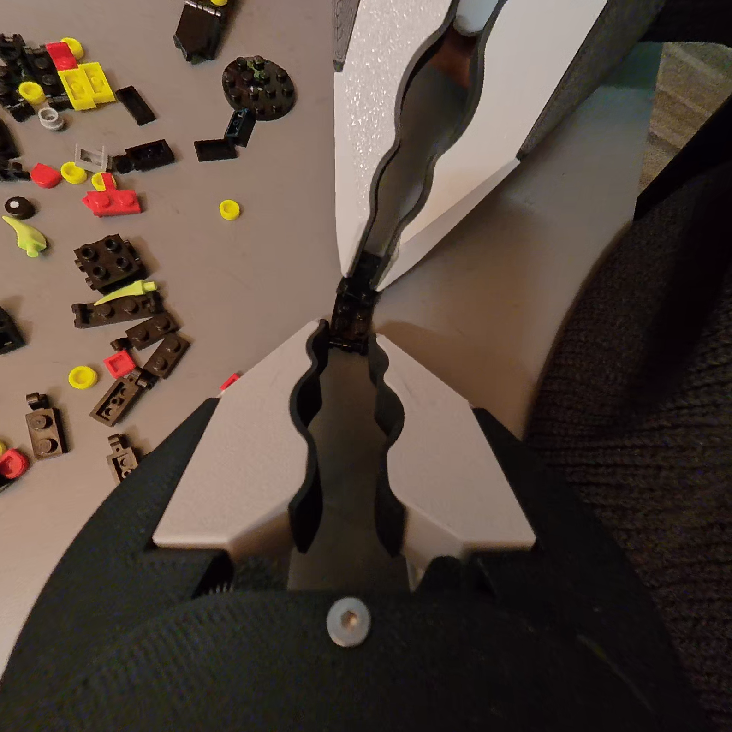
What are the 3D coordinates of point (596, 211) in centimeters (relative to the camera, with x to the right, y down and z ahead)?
(12.6, -8.5, 20.7)

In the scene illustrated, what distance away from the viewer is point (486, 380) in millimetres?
167

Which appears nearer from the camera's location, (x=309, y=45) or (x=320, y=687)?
(x=320, y=687)

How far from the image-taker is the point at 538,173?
0.666 feet

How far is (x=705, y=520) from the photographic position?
0.113 m

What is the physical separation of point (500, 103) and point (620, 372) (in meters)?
0.108

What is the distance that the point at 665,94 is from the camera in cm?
152.4

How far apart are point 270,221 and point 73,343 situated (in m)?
0.088

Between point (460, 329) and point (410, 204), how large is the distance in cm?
6.5

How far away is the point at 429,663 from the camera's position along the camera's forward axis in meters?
0.046

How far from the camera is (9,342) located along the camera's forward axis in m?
0.124

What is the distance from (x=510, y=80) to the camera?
0.360 feet

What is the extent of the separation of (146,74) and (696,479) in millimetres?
257

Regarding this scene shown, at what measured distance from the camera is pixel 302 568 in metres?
0.132

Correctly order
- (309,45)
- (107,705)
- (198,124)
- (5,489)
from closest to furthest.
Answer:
(107,705), (5,489), (198,124), (309,45)

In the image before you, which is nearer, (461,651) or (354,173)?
(461,651)

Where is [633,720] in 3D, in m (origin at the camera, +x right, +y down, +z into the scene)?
(0.030, 0.040, 0.043)

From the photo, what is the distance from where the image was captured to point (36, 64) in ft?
0.470

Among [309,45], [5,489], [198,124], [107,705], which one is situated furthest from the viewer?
[309,45]

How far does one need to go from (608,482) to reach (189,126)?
215 mm

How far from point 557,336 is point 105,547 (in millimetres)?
188

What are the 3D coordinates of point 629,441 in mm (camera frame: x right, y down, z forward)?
(90, 25, 129)
